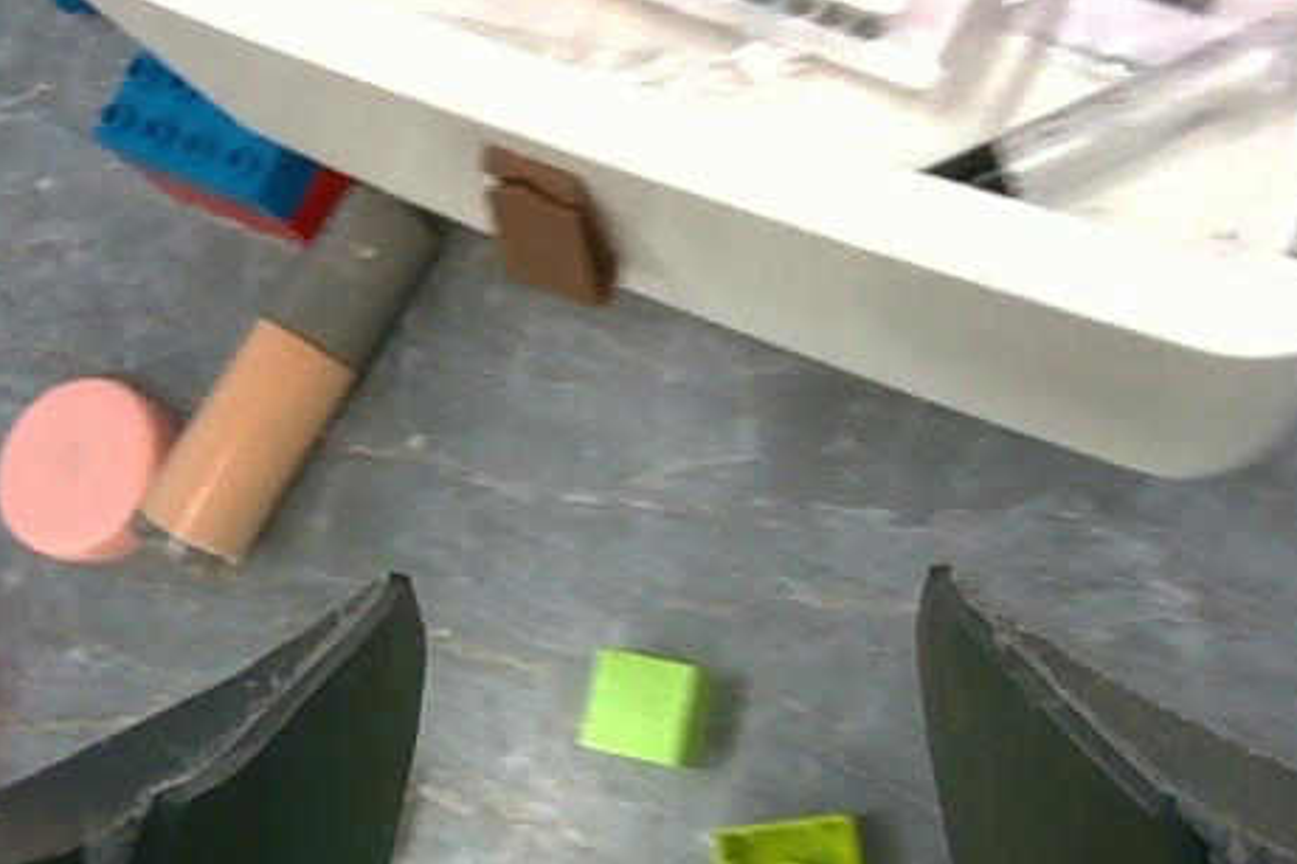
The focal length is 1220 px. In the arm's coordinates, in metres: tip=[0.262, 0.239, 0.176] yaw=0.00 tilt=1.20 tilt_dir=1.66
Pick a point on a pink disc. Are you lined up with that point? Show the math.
Pink disc: at (94, 434)
Spot straight below the gripper: (827, 726)
Error right in the picture ≈ -0.210 m
Error up in the picture ≈ 0.087 m
Picture right, in the arm's axes = (cos(yaw), sin(yaw)) = (cos(0.00), sin(0.00)) = (1.000, 0.000)
Picture up, in the arm's axes = (-sin(yaw), cos(yaw)) = (0.000, 1.000)
Move = error right × picture right + error up × picture up = -0.210 × (1.000, 0.000) + 0.087 × (0.000, 1.000) = (-0.210, 0.087) m
Target = tip + move = (0.262, 0.239) + (-0.210, 0.087) = (0.052, 0.326) m
Length of the move = √((-0.210)² + 0.087²) = 0.227 m
Lined up (within 0.02 m)? 0.227 ≥ 0.02, so no
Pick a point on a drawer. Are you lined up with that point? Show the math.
Drawer: at (1129, 325)
Spot straight below the gripper: (827, 726)
Error right in the picture ≈ 0.061 m
Error up in the picture ≈ 0.041 m
Picture right, in the arm's axes = (cos(yaw), sin(yaw)) = (cos(0.00), sin(0.00)) = (1.000, 0.000)
Picture up, in the arm's axes = (-sin(yaw), cos(yaw)) = (0.000, 1.000)
Move = error right × picture right + error up × picture up = 0.061 × (1.000, 0.000) + 0.041 × (0.000, 1.000) = (0.061, 0.041) m
Target = tip + move = (0.262, 0.239) + (0.061, 0.041) = (0.323, 0.280) m
Length of the move = √(0.061² + 0.041²) = 0.073 m
Lined up (within 0.02 m)? 0.073 ≥ 0.02, so no
